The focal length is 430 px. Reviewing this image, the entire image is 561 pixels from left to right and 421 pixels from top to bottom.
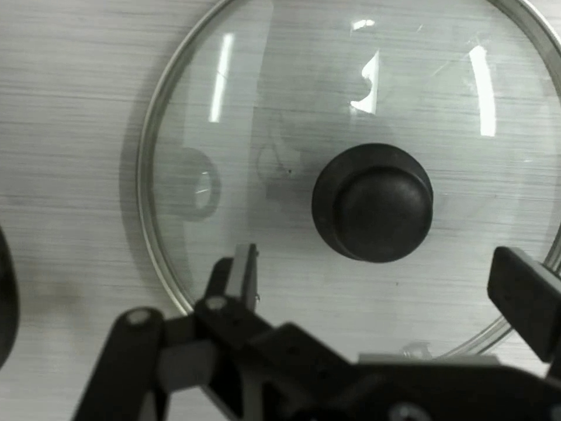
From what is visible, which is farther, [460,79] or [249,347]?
[460,79]

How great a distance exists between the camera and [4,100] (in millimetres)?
245

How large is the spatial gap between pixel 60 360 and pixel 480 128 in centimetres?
29.4

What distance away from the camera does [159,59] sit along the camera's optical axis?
0.239 meters

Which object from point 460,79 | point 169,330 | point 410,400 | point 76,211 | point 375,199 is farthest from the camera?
point 76,211

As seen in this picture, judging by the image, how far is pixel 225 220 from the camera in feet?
0.840

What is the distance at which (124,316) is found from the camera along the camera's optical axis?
0.360ft

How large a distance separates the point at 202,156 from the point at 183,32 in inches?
2.67

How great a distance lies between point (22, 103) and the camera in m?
0.246

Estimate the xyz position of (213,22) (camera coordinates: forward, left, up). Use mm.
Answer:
(231, 36, 101)

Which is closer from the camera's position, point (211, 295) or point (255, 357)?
point (255, 357)

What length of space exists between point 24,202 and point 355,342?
21.8 centimetres

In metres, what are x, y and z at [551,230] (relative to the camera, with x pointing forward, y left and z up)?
(0.250, -0.161, -0.012)

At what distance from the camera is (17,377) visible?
282mm

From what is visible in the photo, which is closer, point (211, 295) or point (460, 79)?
point (211, 295)

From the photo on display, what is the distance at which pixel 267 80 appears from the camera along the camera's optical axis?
0.780ft

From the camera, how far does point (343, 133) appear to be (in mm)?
243

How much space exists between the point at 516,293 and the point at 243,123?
16.3cm

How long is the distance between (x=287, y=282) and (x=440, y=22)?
0.171 metres

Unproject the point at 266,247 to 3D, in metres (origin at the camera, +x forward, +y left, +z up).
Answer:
(0.260, 0.009, -0.022)

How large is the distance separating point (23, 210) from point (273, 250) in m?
0.149

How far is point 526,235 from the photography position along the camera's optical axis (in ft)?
0.827

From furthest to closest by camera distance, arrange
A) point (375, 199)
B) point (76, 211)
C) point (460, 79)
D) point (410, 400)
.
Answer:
point (76, 211), point (460, 79), point (375, 199), point (410, 400)
